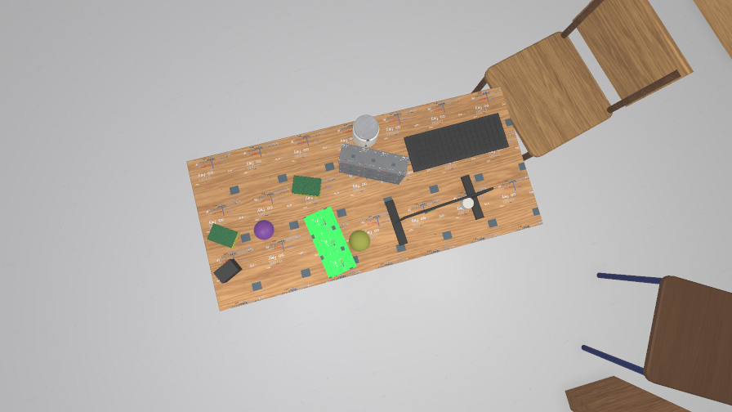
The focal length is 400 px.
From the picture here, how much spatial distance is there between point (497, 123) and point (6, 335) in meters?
2.425

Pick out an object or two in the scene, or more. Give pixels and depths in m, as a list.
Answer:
- sponge (223, 235): 1.335 m
- jar (365, 131): 1.320 m
- box (372, 163): 1.246 m
- ball (264, 230): 1.310 m

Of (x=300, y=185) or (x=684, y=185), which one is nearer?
(x=300, y=185)

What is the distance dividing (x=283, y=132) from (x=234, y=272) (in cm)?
100.4

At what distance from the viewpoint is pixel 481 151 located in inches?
56.36

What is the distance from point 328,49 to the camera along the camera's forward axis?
7.113ft

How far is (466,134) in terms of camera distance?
143.3cm

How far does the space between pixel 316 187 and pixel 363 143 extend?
21.8 centimetres

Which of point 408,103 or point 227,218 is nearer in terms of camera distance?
point 227,218

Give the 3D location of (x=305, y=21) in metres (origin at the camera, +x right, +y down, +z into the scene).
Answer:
(-0.331, -1.001, 2.179)

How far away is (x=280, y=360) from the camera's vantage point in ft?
6.478

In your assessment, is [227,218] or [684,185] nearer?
[227,218]

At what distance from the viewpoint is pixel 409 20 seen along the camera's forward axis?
2.211 meters

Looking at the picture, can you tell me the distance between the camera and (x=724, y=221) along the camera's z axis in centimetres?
217.2

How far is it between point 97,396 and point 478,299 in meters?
1.910

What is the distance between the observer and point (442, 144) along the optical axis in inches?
56.07

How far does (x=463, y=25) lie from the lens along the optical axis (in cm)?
222.4

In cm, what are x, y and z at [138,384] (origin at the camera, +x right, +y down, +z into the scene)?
(-109.4, 85.8, 192.9)
